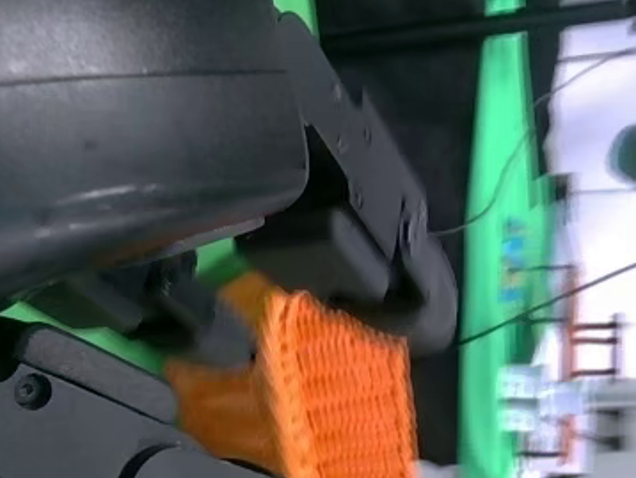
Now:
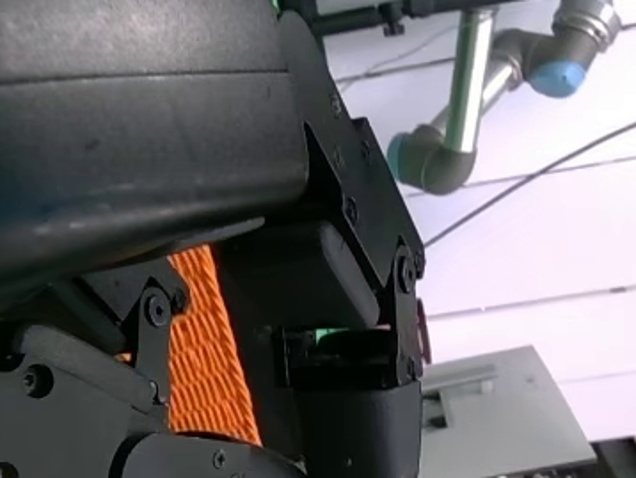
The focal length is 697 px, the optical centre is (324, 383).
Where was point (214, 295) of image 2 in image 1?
hidden
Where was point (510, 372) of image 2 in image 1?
out of view
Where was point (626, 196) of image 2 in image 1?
out of view
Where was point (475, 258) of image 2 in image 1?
out of view
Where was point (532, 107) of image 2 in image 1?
out of view
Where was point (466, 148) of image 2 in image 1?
out of view
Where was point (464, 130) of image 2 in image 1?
out of view
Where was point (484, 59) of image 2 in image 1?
out of view
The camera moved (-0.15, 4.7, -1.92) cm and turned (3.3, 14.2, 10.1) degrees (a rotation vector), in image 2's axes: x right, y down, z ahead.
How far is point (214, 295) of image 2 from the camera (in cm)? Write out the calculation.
Match in image 1: hidden, so can't triangulate
Estimated depth ≈ 50.7 cm
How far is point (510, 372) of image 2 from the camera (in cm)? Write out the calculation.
Match in image 1: out of view, so can't triangulate
Estimated depth ≈ 169.8 cm
